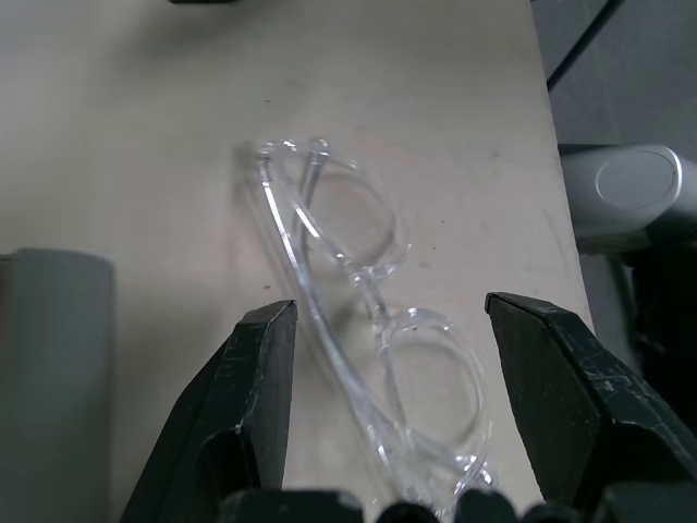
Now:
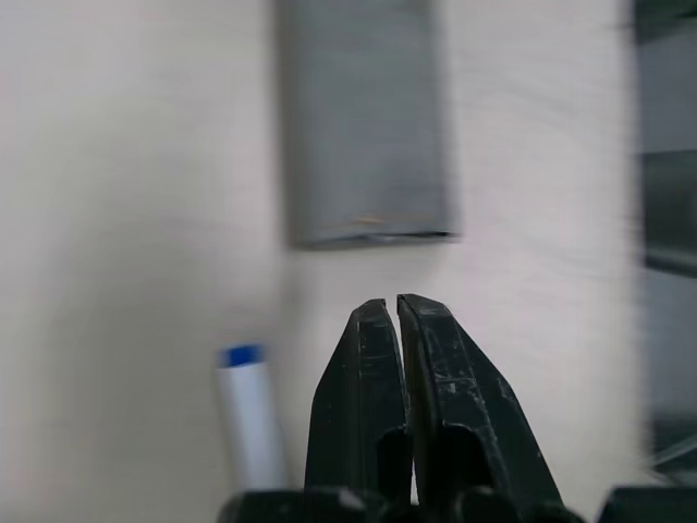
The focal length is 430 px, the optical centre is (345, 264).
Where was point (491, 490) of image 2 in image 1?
on the gripper
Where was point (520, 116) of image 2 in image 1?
out of view
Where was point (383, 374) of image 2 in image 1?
on the gripper
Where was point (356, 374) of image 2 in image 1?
on the gripper
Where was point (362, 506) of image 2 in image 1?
on the gripper
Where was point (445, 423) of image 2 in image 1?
on the gripper
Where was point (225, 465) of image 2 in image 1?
out of view
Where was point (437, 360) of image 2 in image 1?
on the gripper
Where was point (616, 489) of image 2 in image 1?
on the gripper
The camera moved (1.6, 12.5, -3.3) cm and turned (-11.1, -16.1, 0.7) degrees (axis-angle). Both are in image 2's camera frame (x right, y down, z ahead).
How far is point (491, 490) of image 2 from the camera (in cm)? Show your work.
In image 1: it moves with the camera, so can't triangulate
Depth by eye ≈ 5.5 cm
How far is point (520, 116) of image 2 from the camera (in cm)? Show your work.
In image 1: out of view, so can't triangulate
Depth by eye ≈ 17.2 cm
